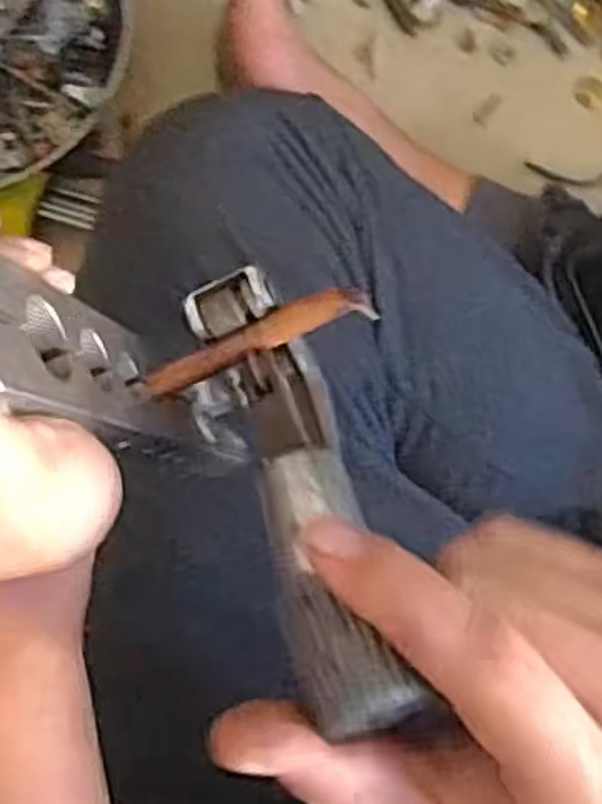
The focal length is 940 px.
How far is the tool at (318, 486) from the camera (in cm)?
25.0
